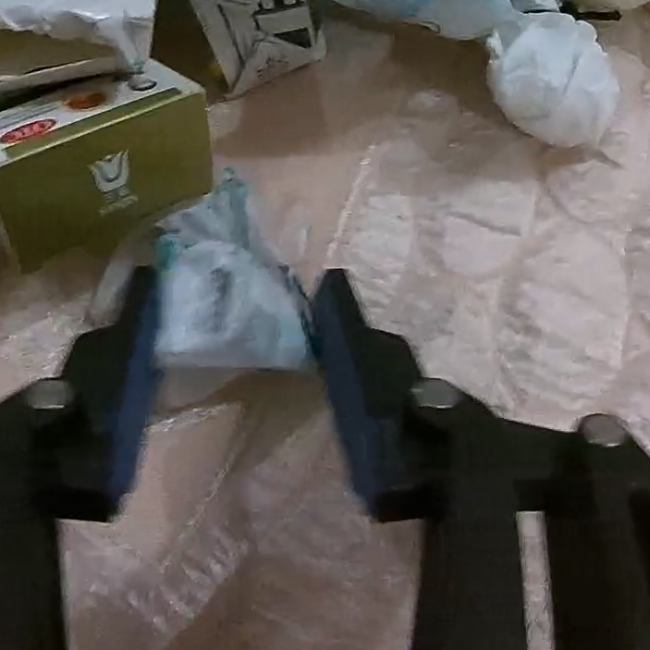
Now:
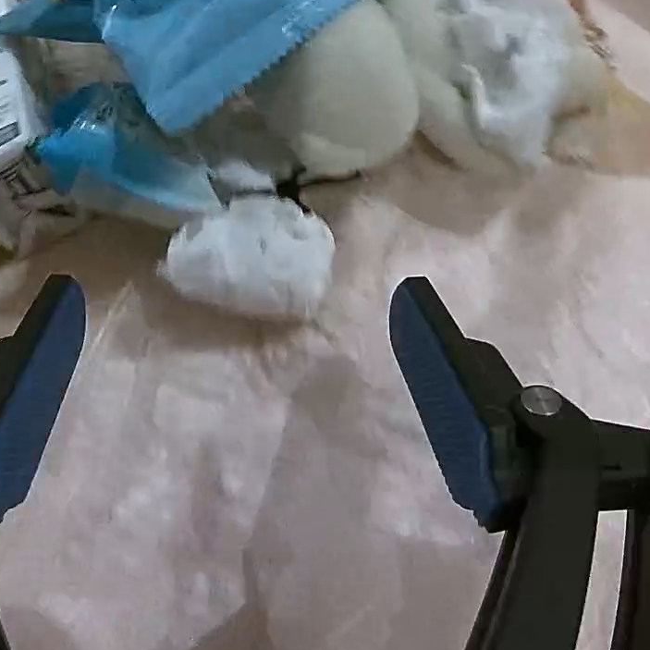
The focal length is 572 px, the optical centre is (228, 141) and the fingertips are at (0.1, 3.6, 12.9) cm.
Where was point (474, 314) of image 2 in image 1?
out of view
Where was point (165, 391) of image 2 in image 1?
[452, 222]
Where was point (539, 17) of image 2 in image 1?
out of view
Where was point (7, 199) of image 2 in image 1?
[250, 13]
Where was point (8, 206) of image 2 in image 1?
[247, 23]
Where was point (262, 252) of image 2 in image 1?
[575, 63]
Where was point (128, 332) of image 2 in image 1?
[396, 162]
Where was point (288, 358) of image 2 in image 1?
[576, 186]
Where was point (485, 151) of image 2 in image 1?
out of view
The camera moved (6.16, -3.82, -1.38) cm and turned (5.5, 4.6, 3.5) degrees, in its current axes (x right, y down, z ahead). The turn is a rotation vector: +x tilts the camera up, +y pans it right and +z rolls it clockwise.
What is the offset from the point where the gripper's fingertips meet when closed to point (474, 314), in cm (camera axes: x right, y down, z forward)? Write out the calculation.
In image 1: out of view, so can't triangulate
Depth by eye: about 13.5 cm
Right of the camera: about 6.5 cm
Down from the camera: about 4.5 cm
From the fingertips = (right, down, depth) - fingertips = (6.5, 4.5, 13.5) - (0.1, 3.6, 12.9) = (6.4, 0.9, 0.6) cm
Is that point where the fingertips would close? no
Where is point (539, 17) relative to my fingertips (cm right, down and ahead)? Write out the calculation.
In image 1: out of view, so can't triangulate
Depth by eye: about 15.0 cm
Right of the camera: about 9.3 cm
Down from the camera: about -3.7 cm
From the fingertips = (right, down, depth) - fingertips = (9.3, -3.7, 15.0) - (0.1, 3.6, 12.9) = (9.2, -7.3, 2.1) cm
Is that point where the fingertips would close? no
